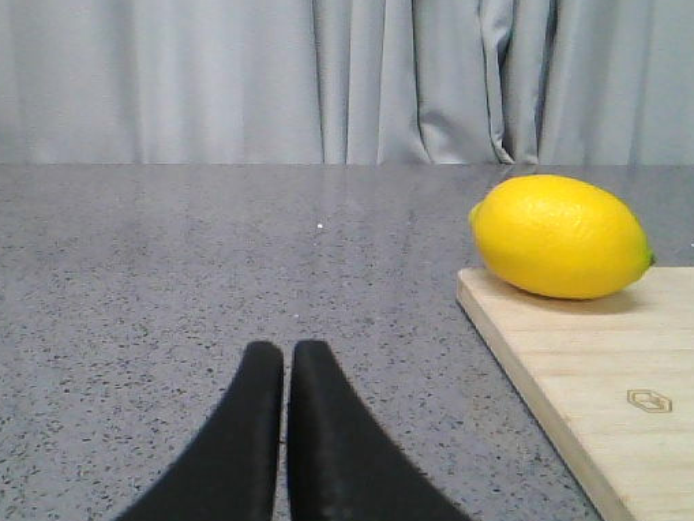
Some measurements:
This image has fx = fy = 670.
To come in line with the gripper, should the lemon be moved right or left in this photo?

left

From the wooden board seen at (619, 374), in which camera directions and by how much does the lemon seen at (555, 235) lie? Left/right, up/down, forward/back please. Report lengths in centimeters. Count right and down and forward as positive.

[-1.0, -5.8, 4.3]

